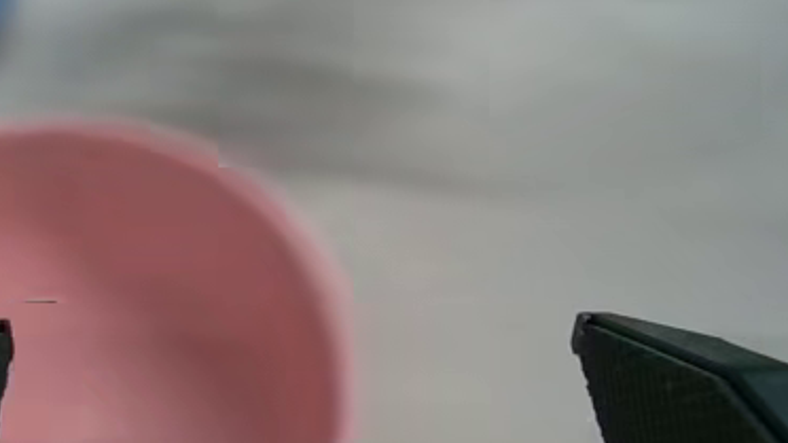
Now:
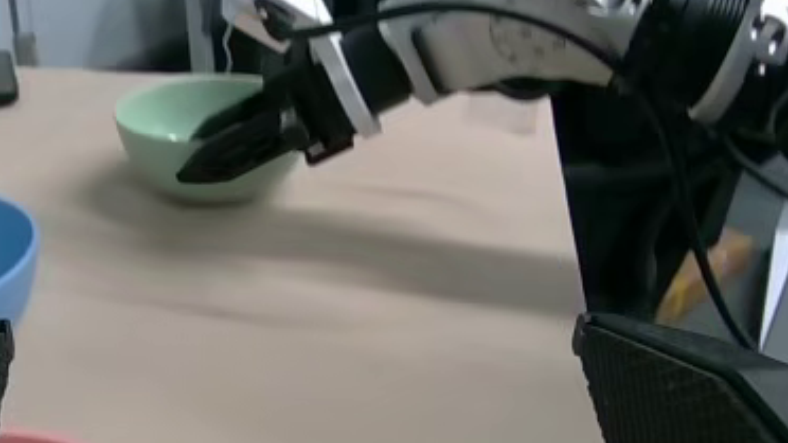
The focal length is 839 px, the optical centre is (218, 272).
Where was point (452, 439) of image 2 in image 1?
[623, 84]
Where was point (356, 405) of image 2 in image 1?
[487, 48]
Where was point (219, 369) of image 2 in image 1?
[296, 15]
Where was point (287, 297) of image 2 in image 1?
out of view
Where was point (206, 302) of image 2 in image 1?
out of view
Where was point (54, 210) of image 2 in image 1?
out of view
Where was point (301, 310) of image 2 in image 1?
out of view
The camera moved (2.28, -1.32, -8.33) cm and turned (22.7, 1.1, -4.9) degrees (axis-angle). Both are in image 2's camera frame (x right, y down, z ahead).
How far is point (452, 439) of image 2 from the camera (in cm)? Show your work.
Same point in image 1: (623, 84)
Lens distortion: small
Corrected for the turn = (623, 84) rotated by (-22.7, -1.1, 4.9) degrees = (603, 455)
Parallax in x = 603 - 452 = 151 px
Pixels from centre = 603 - 218 = 385 px
Depth = (focal length * move right - pixels from centre * move ahead) / parallax = (839 * 2.28 - 385 * (-8.33)) / 151 = (1912.92 - (-3207.05)) / 151 = 5119.97 / 151 = 33.9 cm
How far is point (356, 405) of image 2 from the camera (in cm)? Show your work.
Same point in image 1: (487, 48)
Lens distortion: small
Corrected for the turn = (487, 48) rotated by (-22.7, -1.1, 4.9) degrees = (468, 409)
Parallax in x = 468 - 356 = 112 px
Pixels from centre = 468 - 218 = 250 px
Depth = (focal length * move right - pixels from centre * move ahead) / parallax = (839 * 2.28 - 250 * (-8.33)) / 112 = (1912.92 - (-2082.5)) / 112 = 3995.42 / 112 = 35.7 cm
